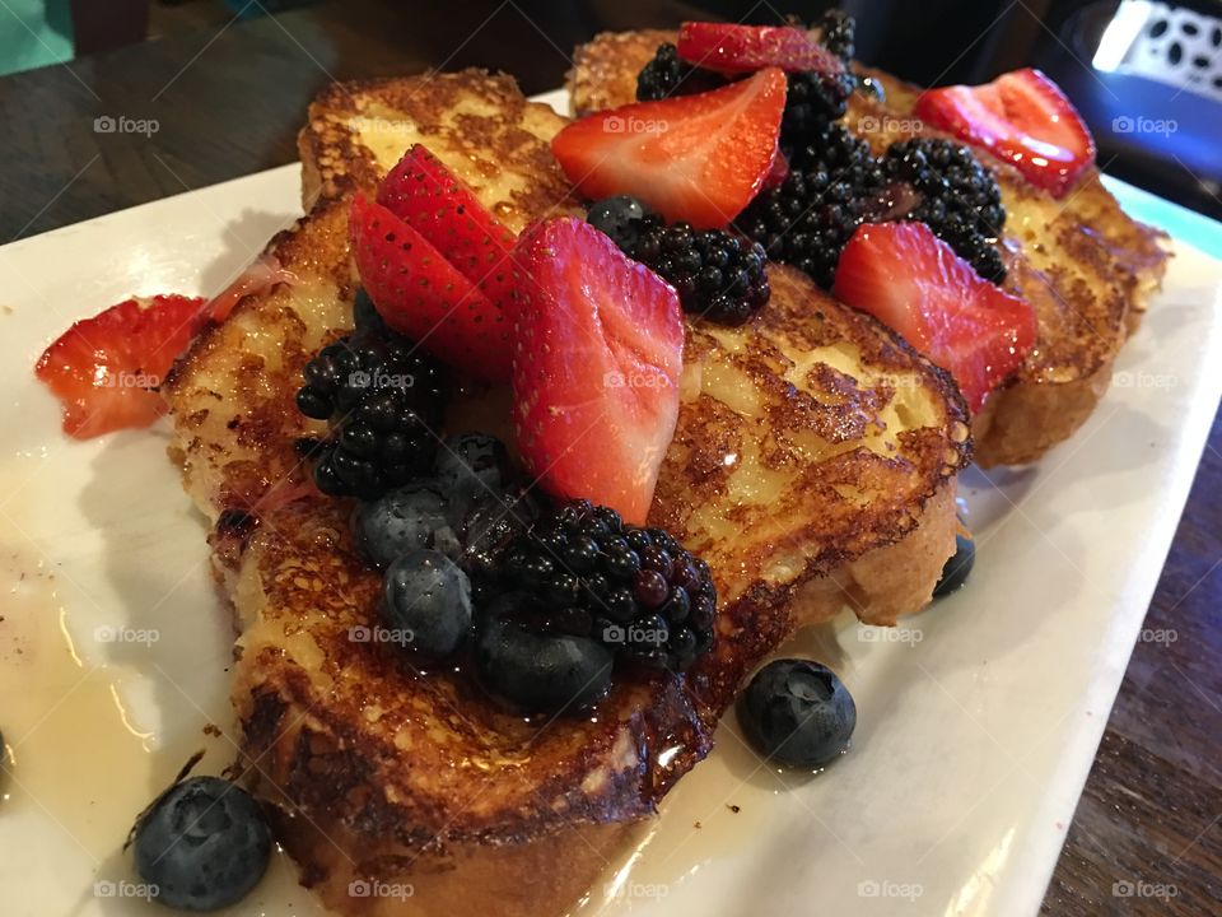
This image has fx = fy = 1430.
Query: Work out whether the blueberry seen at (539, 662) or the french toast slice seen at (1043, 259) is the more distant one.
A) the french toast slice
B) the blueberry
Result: A)
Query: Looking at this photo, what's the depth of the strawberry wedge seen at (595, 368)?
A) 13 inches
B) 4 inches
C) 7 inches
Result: C)
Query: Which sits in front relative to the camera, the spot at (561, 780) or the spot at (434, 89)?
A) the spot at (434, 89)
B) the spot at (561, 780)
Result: B)
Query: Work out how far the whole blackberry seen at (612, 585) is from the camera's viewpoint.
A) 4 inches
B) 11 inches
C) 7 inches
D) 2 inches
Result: C)
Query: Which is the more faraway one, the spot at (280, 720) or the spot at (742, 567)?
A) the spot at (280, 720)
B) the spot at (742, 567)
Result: B)
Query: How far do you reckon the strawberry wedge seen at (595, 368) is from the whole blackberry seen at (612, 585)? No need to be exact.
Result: 1 inch
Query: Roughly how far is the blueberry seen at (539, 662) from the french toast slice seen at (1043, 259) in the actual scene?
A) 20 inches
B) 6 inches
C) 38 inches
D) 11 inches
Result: B)
